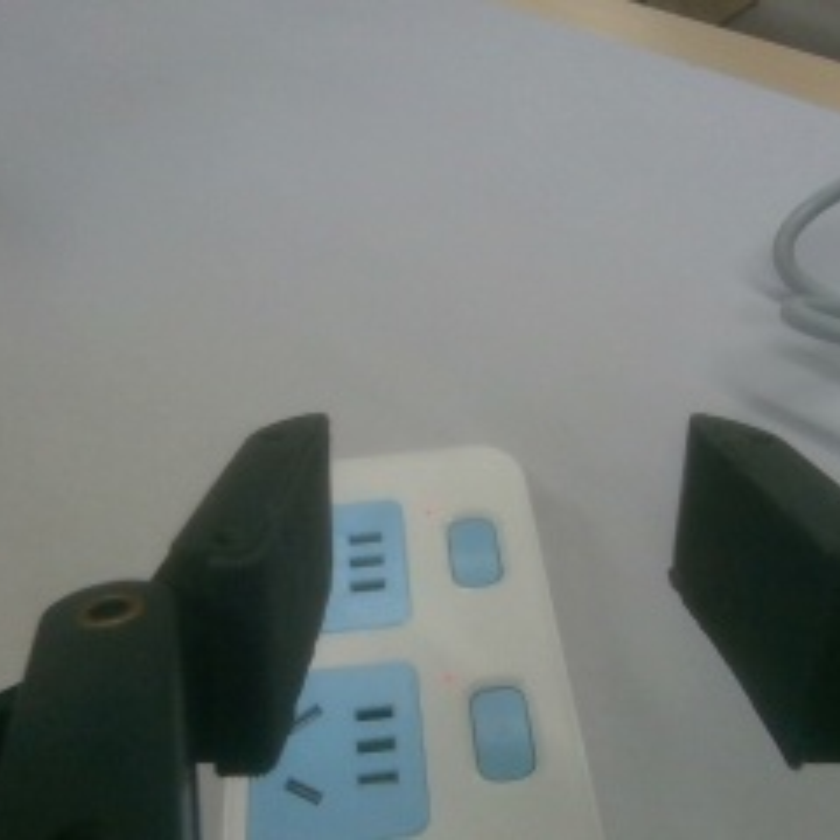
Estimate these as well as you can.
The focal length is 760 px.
<question>Looking at the small blue oval switch located at (498, 705), how wide is it (millimetres)? A rough figure will do.</question>
<answer>11</answer>
<question>How long do you think the small blue oval switch located at (498, 705) is (millimetres)? A rough figure will do.</question>
<answer>17</answer>
<question>Report the depth value at the power strip. Report lengths in millimetres. A rough figure will do.</question>
<answer>148</answer>
